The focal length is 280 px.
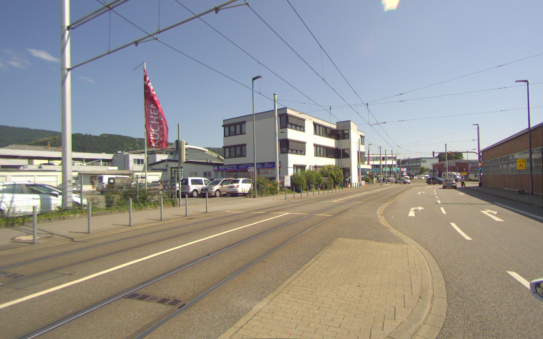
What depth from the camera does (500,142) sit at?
108 ft

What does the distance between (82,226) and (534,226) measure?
1448 cm

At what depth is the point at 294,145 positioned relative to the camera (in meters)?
40.6

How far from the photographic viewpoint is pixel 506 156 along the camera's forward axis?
3022cm

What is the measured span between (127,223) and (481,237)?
10650mm

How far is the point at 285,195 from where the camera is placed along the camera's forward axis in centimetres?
2303

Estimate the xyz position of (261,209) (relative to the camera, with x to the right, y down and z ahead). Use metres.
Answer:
(-0.58, 1.77, 13.58)

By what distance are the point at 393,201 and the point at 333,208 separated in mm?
6699

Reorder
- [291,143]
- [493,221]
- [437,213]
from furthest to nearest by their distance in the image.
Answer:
[291,143], [437,213], [493,221]

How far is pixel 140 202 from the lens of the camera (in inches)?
527

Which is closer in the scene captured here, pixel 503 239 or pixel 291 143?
pixel 503 239

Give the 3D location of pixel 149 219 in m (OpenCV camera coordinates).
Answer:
(-4.70, 1.73, 10.53)

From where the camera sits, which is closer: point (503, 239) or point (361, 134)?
point (503, 239)

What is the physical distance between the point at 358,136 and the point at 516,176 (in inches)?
1371

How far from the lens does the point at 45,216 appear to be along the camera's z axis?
979cm

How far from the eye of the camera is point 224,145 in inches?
1830

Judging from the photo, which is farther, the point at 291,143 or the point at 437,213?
the point at 291,143

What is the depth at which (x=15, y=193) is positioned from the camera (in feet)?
33.2

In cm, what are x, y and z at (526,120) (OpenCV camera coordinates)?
(2101, -406, 2316)

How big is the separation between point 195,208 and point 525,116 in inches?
1070

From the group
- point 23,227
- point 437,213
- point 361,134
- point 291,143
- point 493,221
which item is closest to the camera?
point 23,227

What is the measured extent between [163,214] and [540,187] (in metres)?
27.1

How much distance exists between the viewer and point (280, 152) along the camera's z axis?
3970 centimetres
